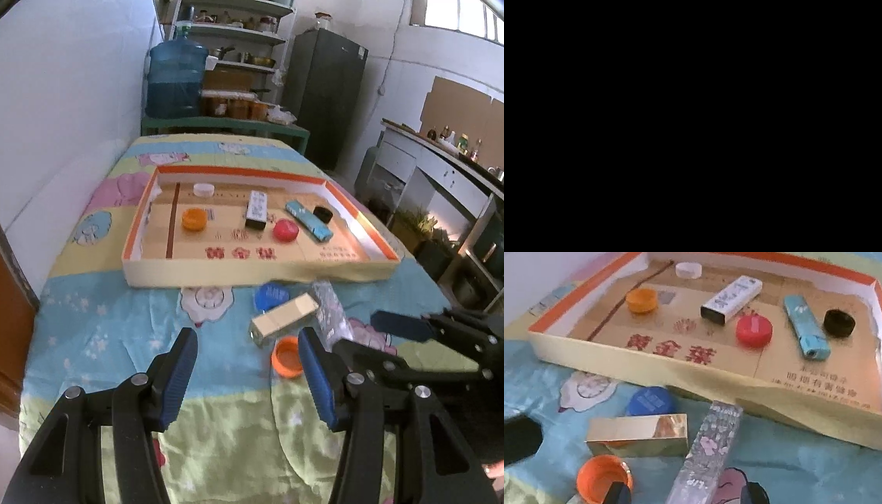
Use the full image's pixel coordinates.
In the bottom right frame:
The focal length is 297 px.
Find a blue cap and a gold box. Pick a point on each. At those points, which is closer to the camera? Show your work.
Blue cap: pixel (651, 401), depth ≈ 18.7 cm
Gold box: pixel (638, 437), depth ≈ 16.6 cm
Compare the depths: 16.6 < 18.7
Closer: gold box
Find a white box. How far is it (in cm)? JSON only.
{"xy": [730, 300], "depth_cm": 25.4}
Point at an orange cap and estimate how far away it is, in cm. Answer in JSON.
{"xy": [602, 478], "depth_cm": 16.2}
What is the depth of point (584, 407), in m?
0.204
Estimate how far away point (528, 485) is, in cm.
16.4
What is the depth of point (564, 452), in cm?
18.0
